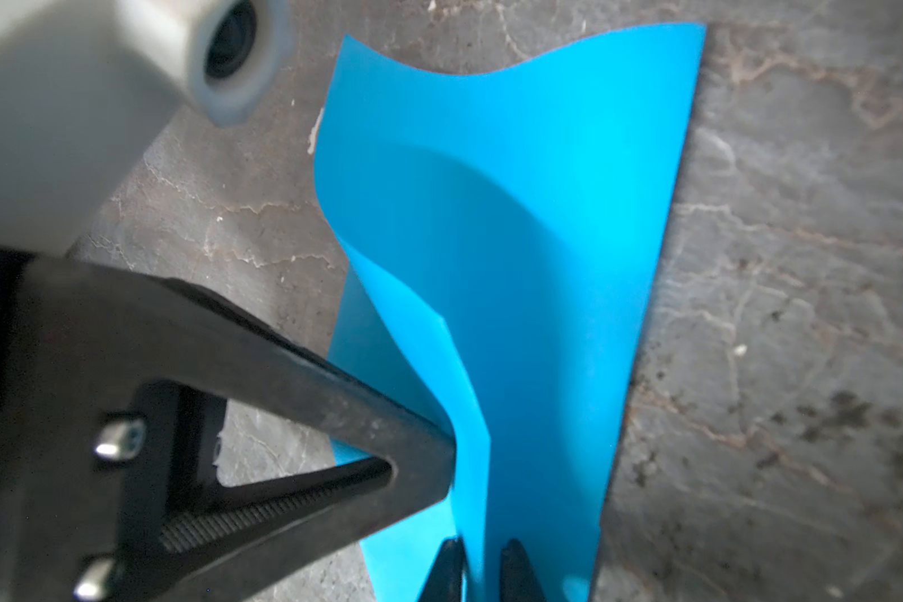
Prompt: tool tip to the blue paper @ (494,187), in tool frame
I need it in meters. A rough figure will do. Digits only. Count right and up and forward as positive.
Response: (0.00, 0.08, 0.05)

